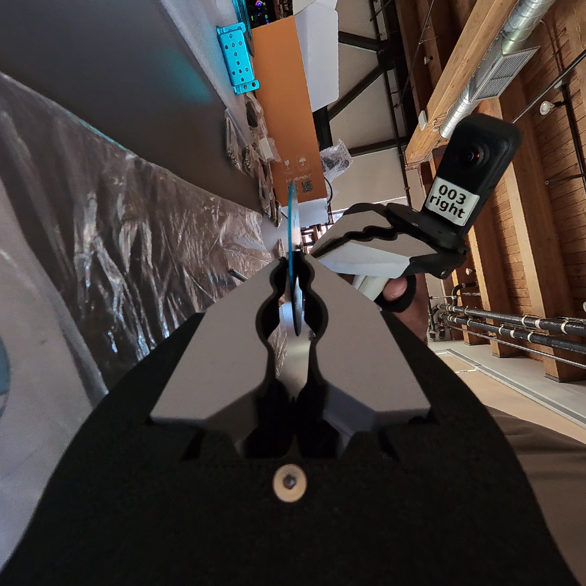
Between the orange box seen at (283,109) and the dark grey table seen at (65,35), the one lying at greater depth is the orange box.
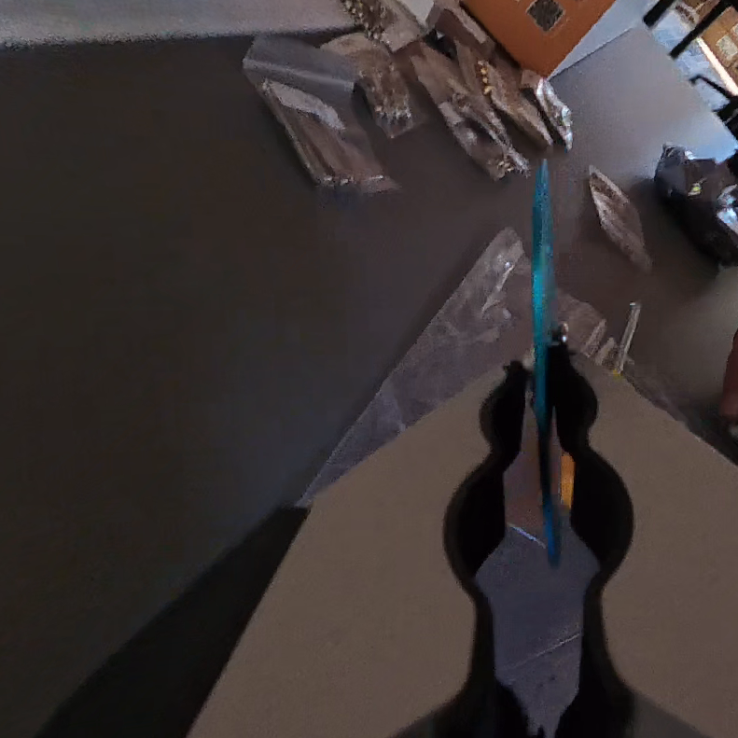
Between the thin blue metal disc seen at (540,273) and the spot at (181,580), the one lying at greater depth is the spot at (181,580).
